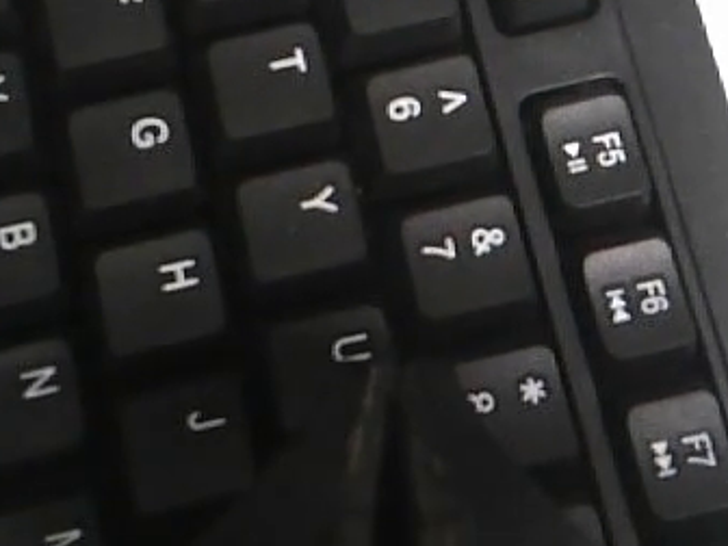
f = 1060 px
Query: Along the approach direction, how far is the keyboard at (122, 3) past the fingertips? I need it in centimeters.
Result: About 3.9 cm.
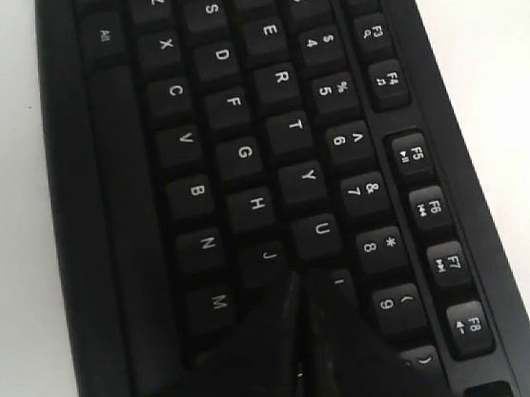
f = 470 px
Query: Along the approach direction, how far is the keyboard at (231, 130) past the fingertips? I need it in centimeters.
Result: About 6.1 cm.
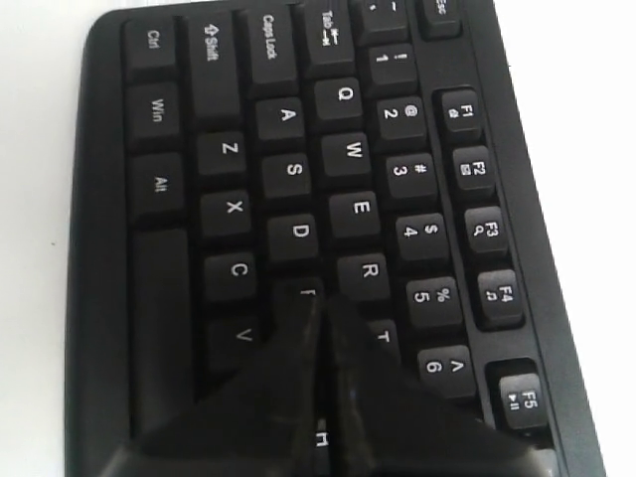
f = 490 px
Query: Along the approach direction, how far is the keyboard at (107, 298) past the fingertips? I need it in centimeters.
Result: About 2.6 cm.
